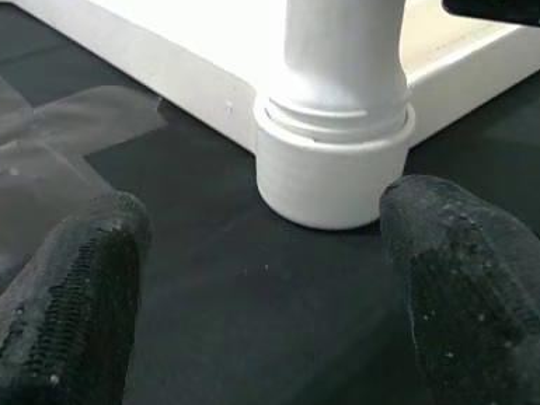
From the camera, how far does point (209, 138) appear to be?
24.0 centimetres

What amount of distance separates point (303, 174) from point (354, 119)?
0.025m

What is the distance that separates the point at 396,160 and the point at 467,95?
0.086 metres

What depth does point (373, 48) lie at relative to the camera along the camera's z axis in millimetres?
162

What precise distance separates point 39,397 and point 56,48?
29.0 centimetres

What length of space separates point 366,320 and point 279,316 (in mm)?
25

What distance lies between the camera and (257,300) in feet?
0.569

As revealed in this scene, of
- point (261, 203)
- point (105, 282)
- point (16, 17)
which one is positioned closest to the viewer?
point (105, 282)

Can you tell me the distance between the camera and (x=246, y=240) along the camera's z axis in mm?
193

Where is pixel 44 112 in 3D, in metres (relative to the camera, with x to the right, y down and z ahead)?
(-0.105, -0.042, 0.254)

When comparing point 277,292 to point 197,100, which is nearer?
point 277,292

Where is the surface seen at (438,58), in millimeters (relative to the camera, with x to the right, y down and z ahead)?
(70, -60, 234)

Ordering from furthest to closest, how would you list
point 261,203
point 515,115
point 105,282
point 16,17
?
point 16,17 → point 515,115 → point 261,203 → point 105,282

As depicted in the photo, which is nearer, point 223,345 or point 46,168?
point 223,345

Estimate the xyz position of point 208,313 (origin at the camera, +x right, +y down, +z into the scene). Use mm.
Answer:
(-18, 33, 169)

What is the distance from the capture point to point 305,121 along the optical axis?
175 millimetres

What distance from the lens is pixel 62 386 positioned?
0.061 meters

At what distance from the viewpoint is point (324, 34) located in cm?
15.9

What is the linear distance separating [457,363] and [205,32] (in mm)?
225

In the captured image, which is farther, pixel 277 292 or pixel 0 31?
pixel 0 31

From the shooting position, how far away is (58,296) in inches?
2.65

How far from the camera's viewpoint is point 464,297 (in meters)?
0.072

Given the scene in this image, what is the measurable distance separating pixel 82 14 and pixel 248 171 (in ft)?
0.478
